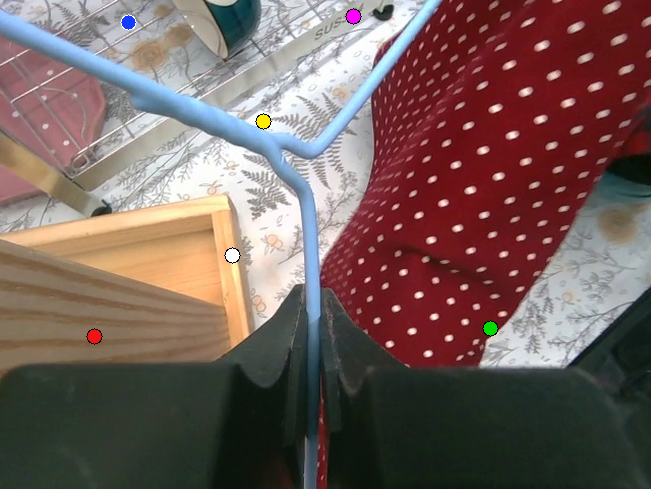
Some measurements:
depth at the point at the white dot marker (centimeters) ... 33.4
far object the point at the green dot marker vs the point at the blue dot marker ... point at the blue dot marker
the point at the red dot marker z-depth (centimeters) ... 11.5
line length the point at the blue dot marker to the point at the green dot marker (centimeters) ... 48.7
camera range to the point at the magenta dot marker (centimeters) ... 41.3
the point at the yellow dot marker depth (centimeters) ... 42.1
